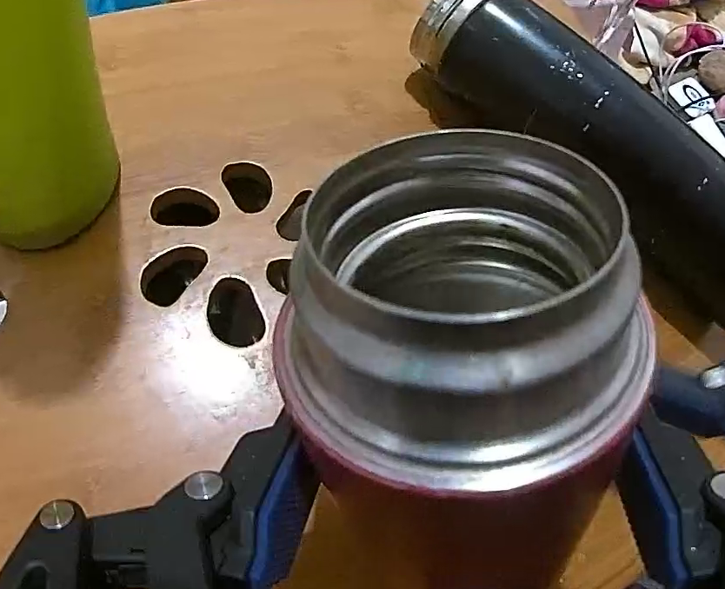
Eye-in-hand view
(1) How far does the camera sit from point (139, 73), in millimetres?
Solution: 225
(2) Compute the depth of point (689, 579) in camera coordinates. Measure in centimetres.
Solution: 5.8
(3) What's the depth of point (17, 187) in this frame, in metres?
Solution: 0.149
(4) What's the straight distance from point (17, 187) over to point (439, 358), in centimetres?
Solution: 15.6
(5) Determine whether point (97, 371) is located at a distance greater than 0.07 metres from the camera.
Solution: Yes
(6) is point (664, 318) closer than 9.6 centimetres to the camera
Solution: No
